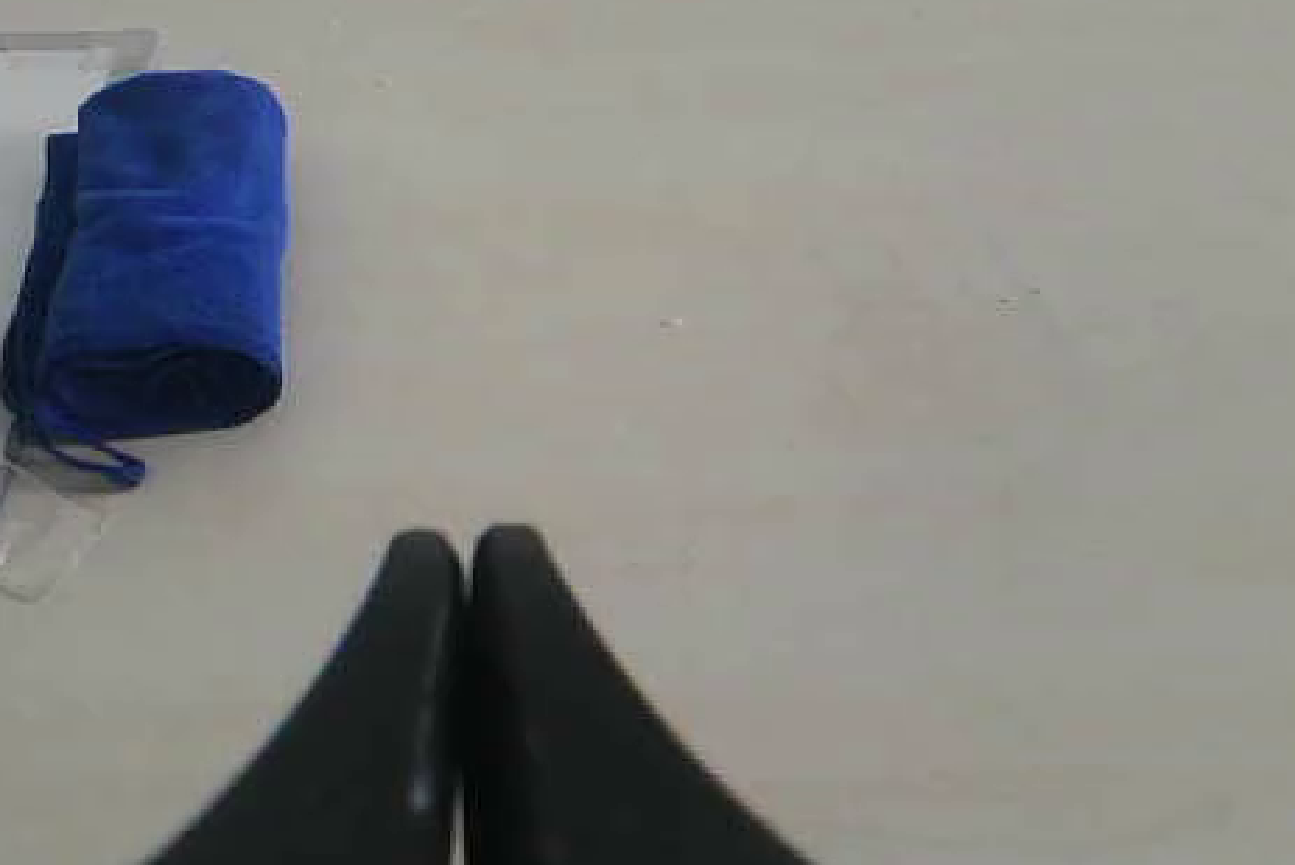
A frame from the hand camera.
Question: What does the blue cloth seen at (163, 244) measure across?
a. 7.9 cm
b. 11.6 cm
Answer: a

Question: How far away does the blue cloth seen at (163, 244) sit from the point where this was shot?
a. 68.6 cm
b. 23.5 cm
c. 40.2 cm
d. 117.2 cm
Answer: c

